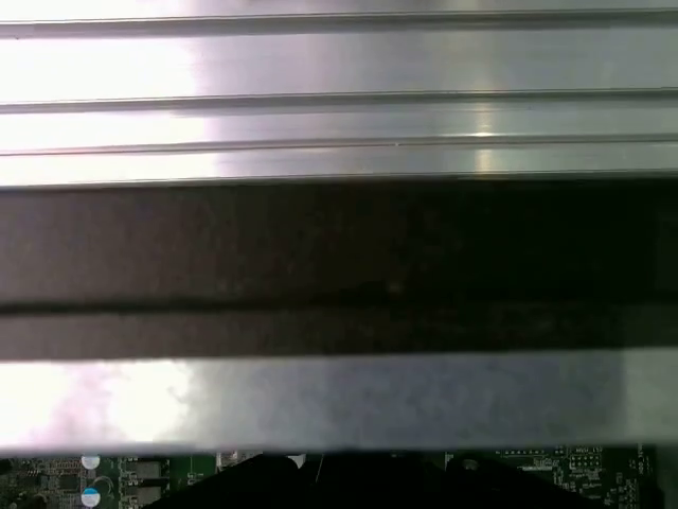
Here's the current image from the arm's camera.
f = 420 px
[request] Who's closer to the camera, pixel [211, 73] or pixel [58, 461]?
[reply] pixel [58, 461]
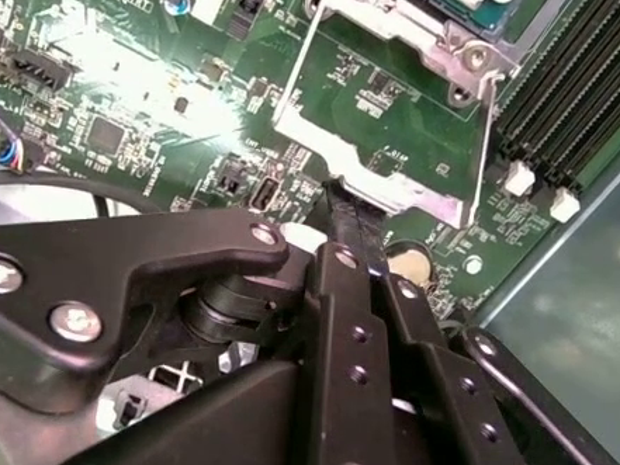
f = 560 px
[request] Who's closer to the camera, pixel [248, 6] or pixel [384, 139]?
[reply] pixel [248, 6]
